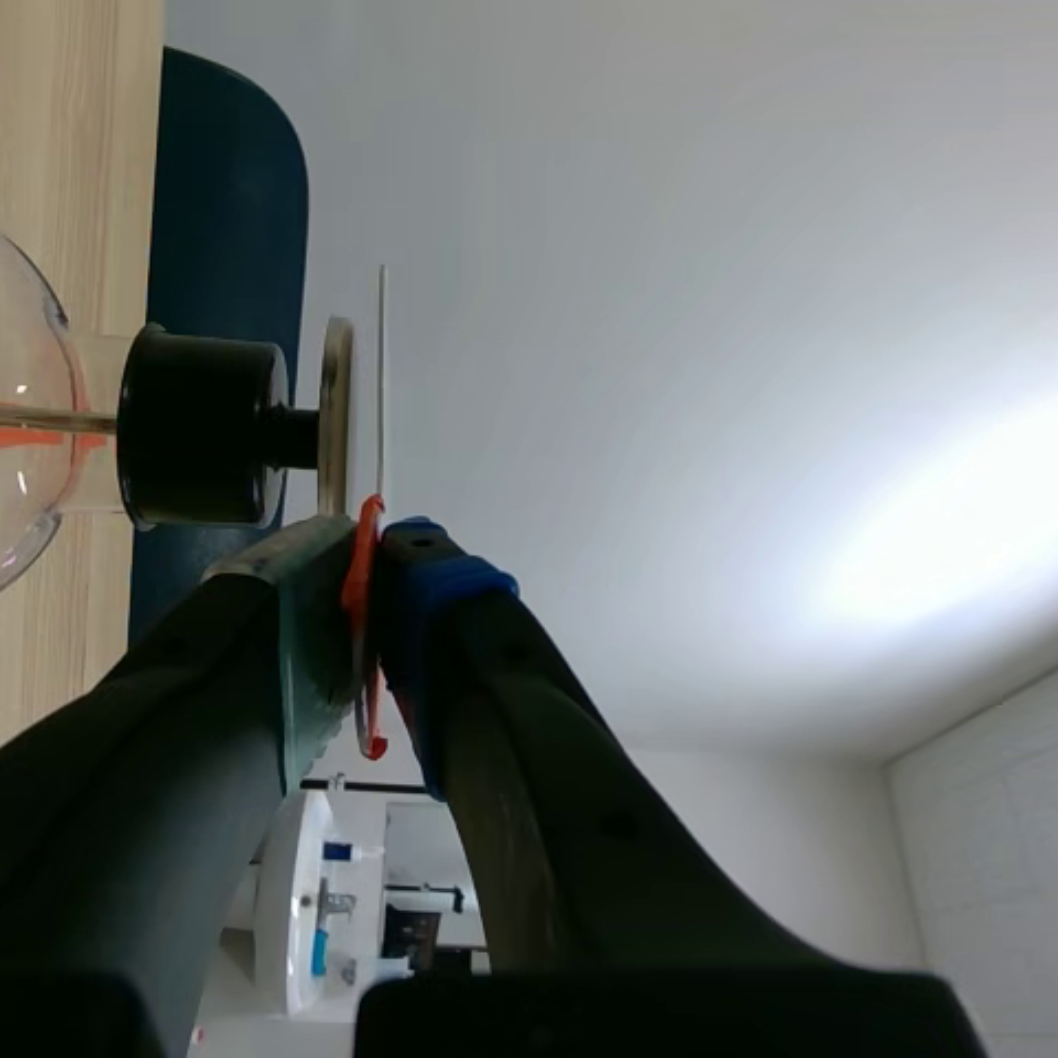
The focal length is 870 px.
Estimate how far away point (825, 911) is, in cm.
241.9
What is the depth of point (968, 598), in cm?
176.3
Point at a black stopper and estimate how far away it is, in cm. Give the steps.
Location: (210, 435)
Edge pixels: (117, 424), (316, 424)
Span in the image = 316 - 117 = 199 px
Actual span ~ 3.6 cm
Distance = focal length * actual span / span in the image = 870 * 3.6 / 199 = 15.7 cm
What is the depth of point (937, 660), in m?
1.986
